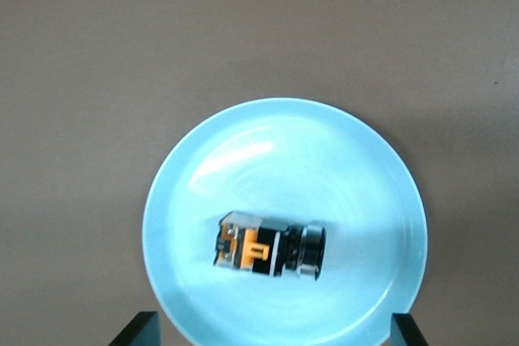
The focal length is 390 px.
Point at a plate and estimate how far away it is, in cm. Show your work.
Position in the image: (176, 293)
Opposite edges: (142, 238), (427, 238)
Apparent span = 427 - 142 = 285 px
Actual span ~ 18.5 cm
Distance = focal length * actual span / apparent span = 390 * 18.5 / 285 = 25.3 cm
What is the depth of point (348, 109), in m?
0.261
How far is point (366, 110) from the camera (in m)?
0.260
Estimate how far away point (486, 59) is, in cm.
25.2
